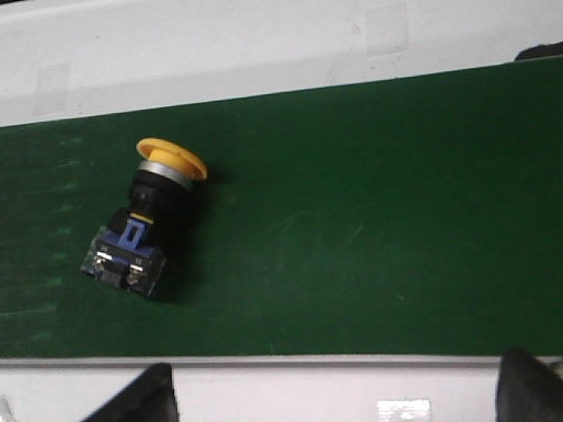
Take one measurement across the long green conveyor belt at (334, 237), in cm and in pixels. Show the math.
Physical span: about 14.2 cm
Edges: (334, 88), (335, 352)
Span in the image = sqrt((335 - 334)^2 + (352 - 88)^2) = 264 px
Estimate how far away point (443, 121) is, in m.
0.276
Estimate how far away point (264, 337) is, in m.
0.266
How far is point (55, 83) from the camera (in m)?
0.433
